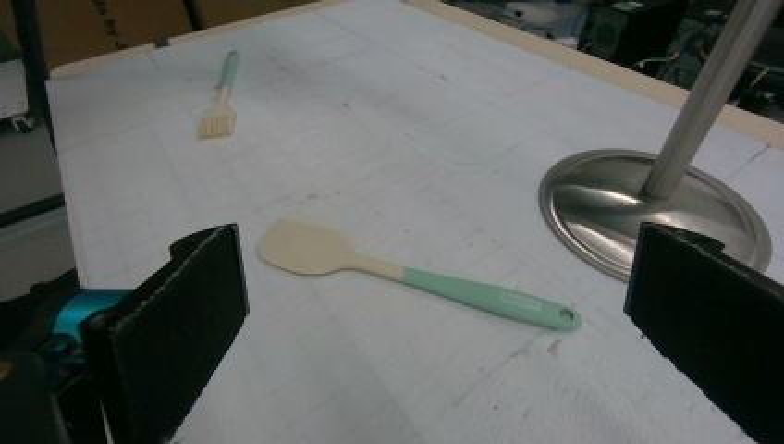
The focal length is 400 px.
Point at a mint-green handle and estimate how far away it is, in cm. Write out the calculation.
Location: (511, 304)
Edges: (403, 275), (580, 323)
Size in the image = sqrt((580 - 403)^2 + (323 - 275)^2) = 183 px
Real size: about 10.4 cm
Depth = focal length * real size / size in the image = 400 * 10.4 / 183 = 22.7 cm
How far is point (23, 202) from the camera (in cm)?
129.3
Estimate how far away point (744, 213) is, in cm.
27.6
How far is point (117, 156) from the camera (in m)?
0.37
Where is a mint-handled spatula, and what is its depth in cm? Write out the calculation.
Location: (306, 248)
Edges: (263, 240), (568, 307)
Size in the image = sqrt((568 - 263)^2 + (307 - 240)^2) = 312 px
Real size: about 20.2 cm
Depth = focal length * real size / size in the image = 400 * 20.2 / 312 = 25.9 cm
